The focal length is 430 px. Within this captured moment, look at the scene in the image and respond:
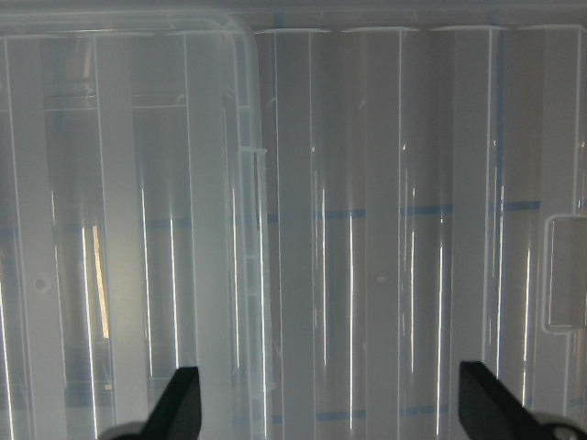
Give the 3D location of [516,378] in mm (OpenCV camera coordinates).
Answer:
(265, 189, 509)

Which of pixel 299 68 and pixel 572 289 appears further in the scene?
pixel 572 289

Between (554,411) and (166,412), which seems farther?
(554,411)

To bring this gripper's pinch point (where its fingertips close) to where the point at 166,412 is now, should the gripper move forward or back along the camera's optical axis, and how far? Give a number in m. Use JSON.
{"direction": "back", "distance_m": 0.044}

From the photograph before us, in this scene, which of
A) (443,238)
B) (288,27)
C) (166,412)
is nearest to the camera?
(166,412)

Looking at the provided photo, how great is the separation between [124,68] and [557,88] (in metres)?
0.475

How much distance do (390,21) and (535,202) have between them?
0.262 metres

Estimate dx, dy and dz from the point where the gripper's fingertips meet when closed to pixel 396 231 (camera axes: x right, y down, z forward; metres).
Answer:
(0.104, -0.045, 0.327)

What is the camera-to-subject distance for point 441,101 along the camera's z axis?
18.70 inches

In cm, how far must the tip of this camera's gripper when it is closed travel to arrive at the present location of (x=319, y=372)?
35.9

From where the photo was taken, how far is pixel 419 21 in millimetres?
466

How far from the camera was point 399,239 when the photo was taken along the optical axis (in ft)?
1.600

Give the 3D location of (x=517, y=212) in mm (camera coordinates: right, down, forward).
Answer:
(256, -9, 490)

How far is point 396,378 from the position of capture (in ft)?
1.650

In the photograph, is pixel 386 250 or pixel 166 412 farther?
pixel 386 250

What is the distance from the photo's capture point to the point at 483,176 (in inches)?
19.09

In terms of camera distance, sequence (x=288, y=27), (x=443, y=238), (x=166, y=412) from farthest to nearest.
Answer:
(x=443, y=238) → (x=288, y=27) → (x=166, y=412)

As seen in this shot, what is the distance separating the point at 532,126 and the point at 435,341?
10.62 inches

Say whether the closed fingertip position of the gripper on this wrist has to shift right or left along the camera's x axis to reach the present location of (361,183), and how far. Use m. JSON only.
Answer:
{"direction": "right", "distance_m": 0.063}

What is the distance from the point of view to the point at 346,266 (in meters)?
0.488

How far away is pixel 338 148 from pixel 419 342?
24.5 centimetres

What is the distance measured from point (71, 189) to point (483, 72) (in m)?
0.467

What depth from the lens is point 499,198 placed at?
488 mm

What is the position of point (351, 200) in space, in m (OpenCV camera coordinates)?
(0.063, -0.022, 0.481)

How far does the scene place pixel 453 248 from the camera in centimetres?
49.2

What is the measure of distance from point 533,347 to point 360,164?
0.989 ft

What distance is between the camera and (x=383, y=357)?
500 millimetres
